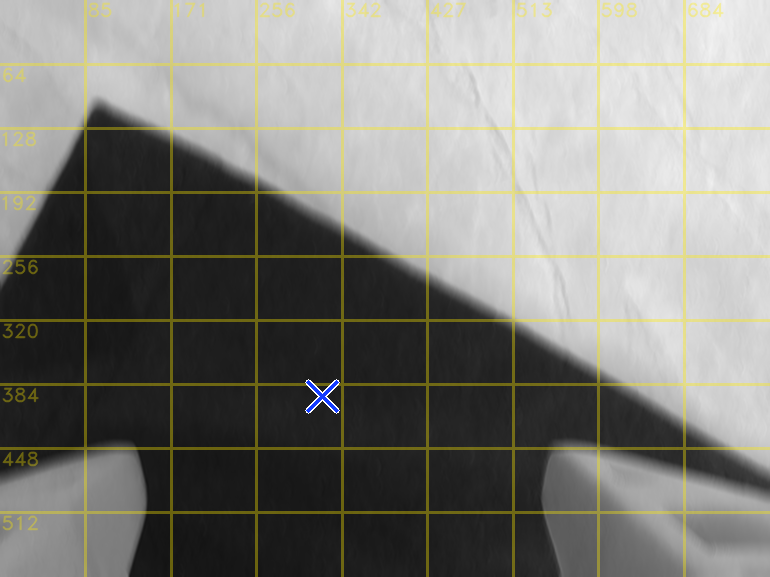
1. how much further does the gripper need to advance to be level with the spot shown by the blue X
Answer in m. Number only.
0.030
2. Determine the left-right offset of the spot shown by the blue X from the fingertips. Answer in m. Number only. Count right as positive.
-0.005
